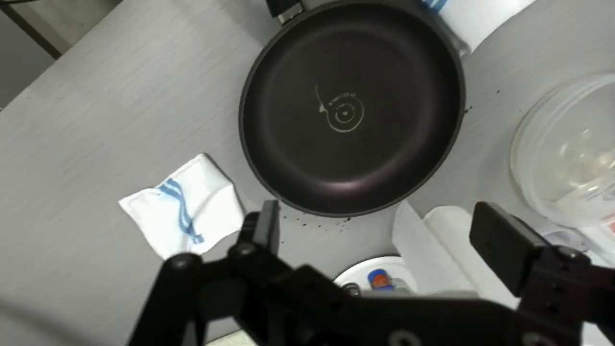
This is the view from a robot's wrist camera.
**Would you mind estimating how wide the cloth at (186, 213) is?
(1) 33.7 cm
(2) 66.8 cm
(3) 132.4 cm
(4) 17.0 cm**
4

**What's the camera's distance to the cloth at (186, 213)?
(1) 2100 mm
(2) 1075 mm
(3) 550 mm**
3

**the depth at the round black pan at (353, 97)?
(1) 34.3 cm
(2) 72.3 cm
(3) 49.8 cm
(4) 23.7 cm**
3

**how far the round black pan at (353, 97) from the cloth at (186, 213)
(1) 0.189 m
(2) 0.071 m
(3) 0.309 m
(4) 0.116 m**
3

